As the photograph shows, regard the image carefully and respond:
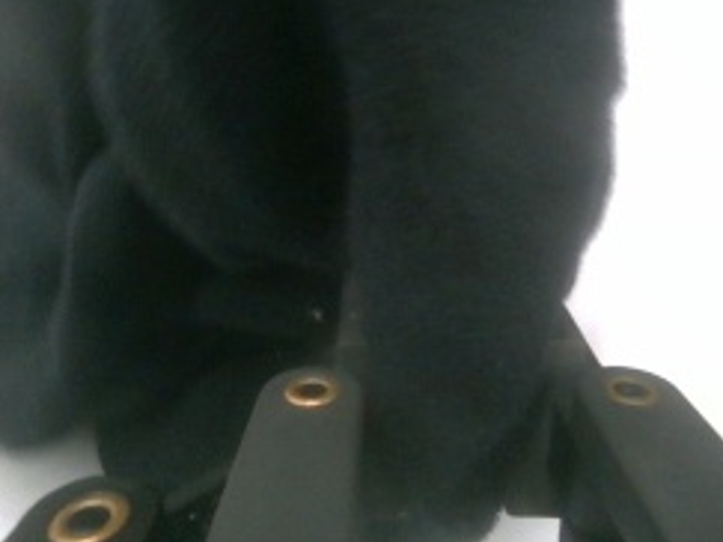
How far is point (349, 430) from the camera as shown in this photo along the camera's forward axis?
0.228ft

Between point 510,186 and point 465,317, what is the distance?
0.02m

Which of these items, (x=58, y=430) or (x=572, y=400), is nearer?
(x=572, y=400)

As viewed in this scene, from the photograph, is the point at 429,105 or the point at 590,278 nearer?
the point at 429,105

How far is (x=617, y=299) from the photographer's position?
0.700 ft

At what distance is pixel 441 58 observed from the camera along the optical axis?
64 millimetres

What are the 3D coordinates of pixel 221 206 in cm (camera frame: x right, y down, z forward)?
(-2.0, -0.9, 9.4)

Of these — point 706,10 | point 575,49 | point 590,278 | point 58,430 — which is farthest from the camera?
point 706,10

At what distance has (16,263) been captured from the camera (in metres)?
0.19

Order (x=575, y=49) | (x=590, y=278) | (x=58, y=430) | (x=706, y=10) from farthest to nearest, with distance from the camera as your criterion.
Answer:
(x=706, y=10) > (x=590, y=278) > (x=58, y=430) > (x=575, y=49)

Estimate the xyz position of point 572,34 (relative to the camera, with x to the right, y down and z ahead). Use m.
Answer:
(0.021, -0.024, 0.063)

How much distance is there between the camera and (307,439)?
68 millimetres

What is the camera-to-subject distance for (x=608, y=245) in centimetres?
22.8

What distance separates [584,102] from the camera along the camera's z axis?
6.6cm

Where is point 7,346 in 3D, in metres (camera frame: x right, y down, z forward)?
(-0.099, 0.021, 0.183)

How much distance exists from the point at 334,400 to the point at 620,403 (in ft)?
0.10

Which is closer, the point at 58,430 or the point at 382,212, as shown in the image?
the point at 382,212

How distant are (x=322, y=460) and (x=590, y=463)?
29 mm

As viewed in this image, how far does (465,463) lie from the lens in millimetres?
81

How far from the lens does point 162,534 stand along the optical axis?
6.2 centimetres

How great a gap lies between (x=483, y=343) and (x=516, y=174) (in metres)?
0.02

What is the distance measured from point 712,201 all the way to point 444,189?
0.715 feet

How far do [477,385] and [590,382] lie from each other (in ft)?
0.04
